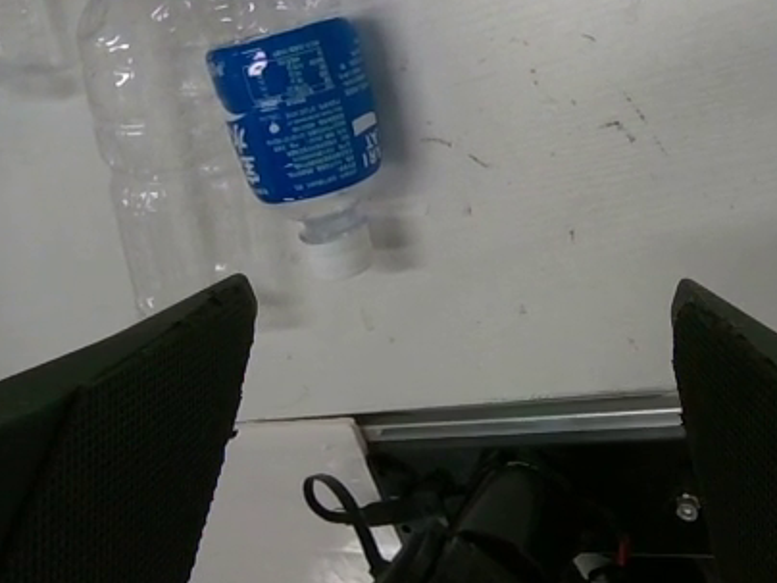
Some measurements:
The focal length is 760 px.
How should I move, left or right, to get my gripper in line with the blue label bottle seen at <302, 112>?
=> I'd say left.
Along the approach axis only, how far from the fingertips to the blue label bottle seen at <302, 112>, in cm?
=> About 14.4cm along the axis.
